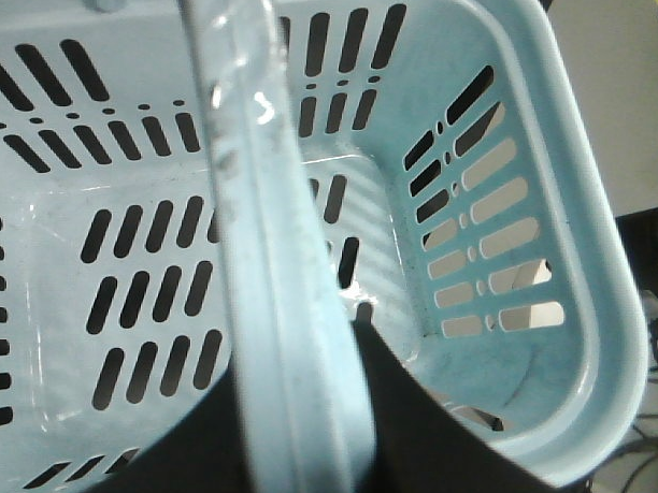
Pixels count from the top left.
**Camera-to-point 473,188 range? Tell me briefly.**
260 mm, roughly.

**Where along the depth axis is the empty basket near 496,204, counting from the camera? Tell me briefly.**
Maybe 241 mm.

**Distance of point 28,323 from the lens? Tell me briefly.**
I'd estimate 302 mm.

**Estimate the camera's range to point 309,288. Tell me briefly.**
Point 309,288 sits about 81 mm away.

**What's the distance from my viewpoint to point 169,238? Tell me briefly.**
Looks like 324 mm.

**Determine the additional camera distance of point 478,406 over point 241,411. Tell me briefly.**
Estimated 139 mm.

